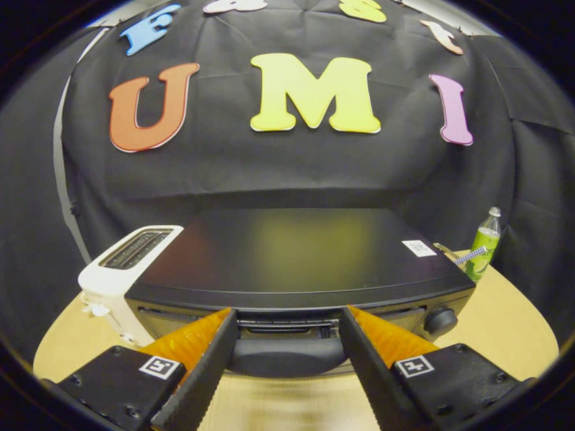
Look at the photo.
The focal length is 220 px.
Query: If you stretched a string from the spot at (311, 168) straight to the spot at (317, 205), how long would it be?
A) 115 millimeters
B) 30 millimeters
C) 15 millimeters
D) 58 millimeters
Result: A
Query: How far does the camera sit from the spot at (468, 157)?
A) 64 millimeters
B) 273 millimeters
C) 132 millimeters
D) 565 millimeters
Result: D
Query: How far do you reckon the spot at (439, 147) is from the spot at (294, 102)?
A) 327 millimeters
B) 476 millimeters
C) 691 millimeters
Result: B
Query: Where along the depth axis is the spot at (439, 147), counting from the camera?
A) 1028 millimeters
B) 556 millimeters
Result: B
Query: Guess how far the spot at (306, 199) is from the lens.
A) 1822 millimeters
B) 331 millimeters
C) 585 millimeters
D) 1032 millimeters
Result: C
